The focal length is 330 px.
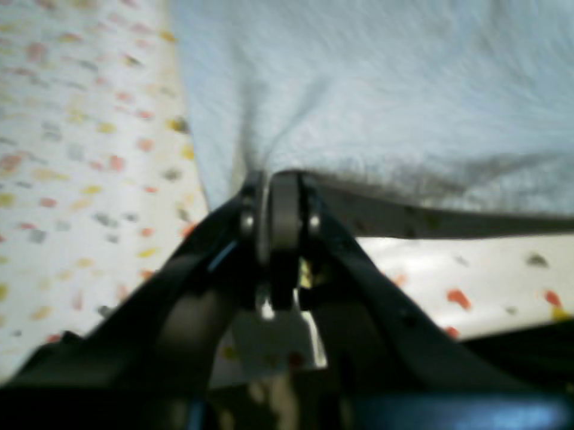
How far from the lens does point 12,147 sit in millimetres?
249

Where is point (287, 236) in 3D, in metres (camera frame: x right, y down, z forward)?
(0.000, 0.006, 0.096)

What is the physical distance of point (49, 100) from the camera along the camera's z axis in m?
0.256

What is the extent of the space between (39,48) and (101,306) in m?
0.240

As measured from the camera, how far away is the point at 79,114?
9.69 inches

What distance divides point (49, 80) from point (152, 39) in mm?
95

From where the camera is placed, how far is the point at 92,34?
26.9 centimetres

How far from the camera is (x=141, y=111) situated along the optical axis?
0.776 feet

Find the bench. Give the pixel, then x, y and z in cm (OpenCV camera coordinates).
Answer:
[36,178], at (-18.7, -2.7, 23.5)

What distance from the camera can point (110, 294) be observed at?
0.657 feet

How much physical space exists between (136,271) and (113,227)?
0.117ft

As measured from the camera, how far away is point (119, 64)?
9.98 inches

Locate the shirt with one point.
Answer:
(425,89)

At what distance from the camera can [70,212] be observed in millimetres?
222

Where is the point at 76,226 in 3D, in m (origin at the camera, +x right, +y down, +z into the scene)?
(-0.145, 0.008, 0.218)

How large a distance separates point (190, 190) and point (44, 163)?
0.124 m
